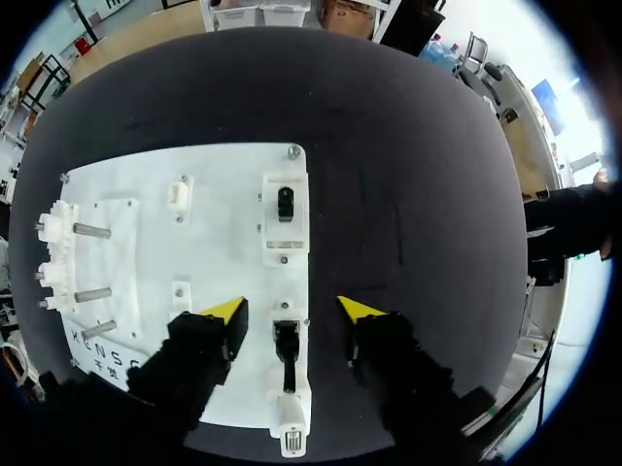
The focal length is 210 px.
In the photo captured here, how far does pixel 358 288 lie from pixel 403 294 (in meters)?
0.047

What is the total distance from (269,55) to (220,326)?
256mm

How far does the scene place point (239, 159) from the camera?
5.73 inches

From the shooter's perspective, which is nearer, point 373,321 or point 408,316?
point 373,321

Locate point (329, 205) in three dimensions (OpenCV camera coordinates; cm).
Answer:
(2.3, -1.7, 15.7)

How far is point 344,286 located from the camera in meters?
0.151

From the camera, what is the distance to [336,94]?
0.568 ft

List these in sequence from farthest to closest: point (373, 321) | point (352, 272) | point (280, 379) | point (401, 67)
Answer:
point (401, 67)
point (352, 272)
point (280, 379)
point (373, 321)

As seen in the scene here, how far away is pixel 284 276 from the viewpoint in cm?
13.8

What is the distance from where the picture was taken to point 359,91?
0.178m

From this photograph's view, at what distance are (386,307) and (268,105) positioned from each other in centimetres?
20.5

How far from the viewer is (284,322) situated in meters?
0.115

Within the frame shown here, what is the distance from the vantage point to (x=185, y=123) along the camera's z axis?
0.150m

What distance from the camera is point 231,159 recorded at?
0.475ft

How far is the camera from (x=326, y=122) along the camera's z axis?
0.166 meters

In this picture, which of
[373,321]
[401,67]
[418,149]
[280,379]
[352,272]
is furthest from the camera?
[401,67]

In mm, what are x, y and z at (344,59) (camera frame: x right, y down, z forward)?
(54, -204, 184)

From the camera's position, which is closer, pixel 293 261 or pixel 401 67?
pixel 293 261

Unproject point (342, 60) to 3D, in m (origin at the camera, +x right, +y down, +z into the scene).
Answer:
(0.051, -0.201, 0.183)

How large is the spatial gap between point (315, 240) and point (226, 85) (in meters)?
0.173

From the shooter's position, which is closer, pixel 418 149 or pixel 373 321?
pixel 373 321

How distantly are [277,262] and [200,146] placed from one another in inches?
4.36

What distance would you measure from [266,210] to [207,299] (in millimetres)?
78
